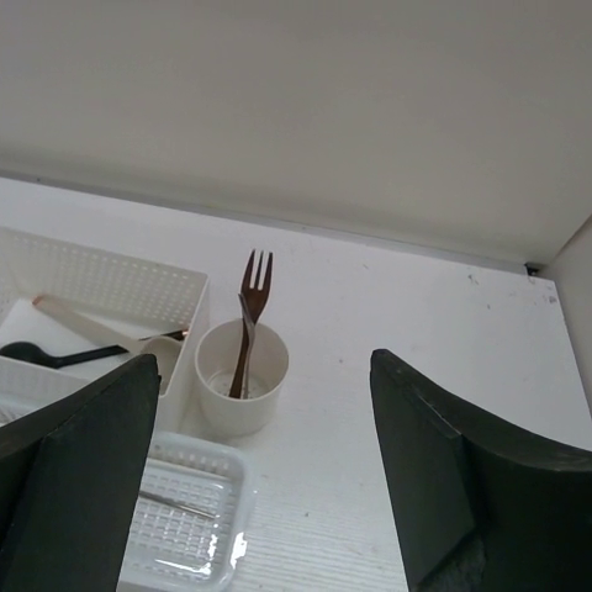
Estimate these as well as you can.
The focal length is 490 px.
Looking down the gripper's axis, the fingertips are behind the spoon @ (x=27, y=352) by 15.9 cm.
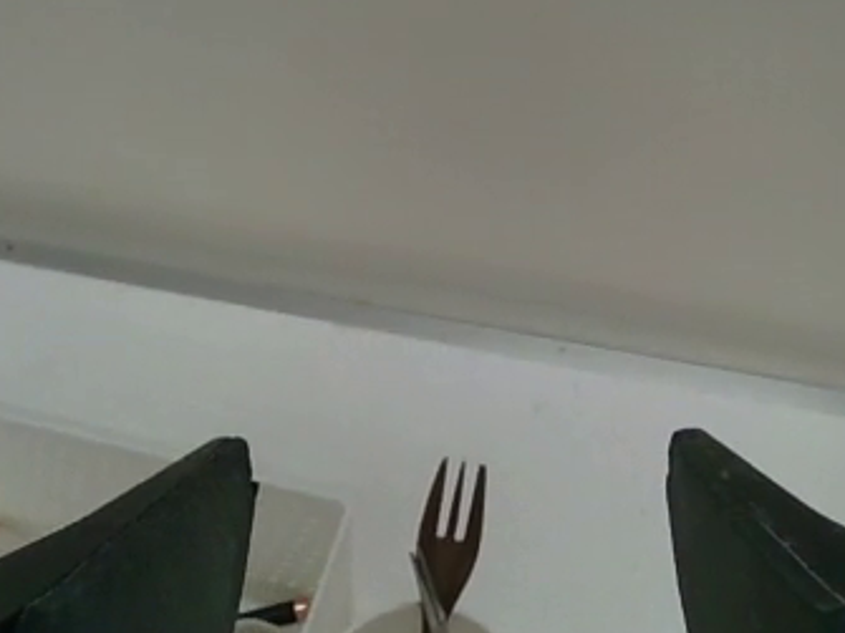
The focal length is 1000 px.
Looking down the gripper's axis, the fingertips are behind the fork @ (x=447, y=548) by 9.5 cm.
